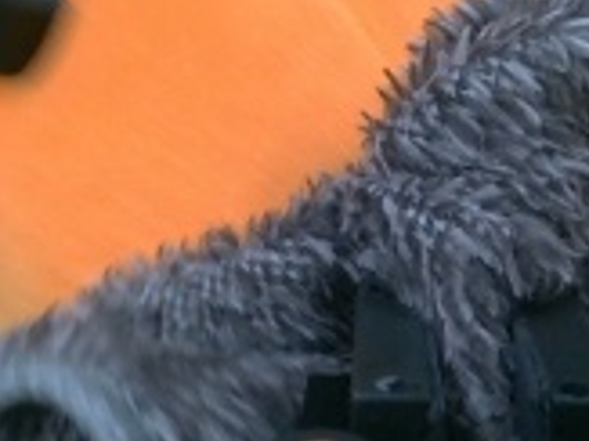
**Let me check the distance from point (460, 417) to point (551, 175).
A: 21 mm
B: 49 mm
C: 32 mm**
C

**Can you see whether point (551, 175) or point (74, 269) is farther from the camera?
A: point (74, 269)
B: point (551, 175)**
A

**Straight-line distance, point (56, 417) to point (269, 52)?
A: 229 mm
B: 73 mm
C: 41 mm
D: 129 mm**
B

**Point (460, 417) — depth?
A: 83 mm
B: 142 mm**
A

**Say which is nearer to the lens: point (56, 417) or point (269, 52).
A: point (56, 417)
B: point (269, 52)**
A

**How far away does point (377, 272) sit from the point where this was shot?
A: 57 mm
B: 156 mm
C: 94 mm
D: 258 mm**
C

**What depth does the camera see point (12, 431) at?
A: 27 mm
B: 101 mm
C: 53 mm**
B

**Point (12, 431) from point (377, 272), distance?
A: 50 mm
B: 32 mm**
A

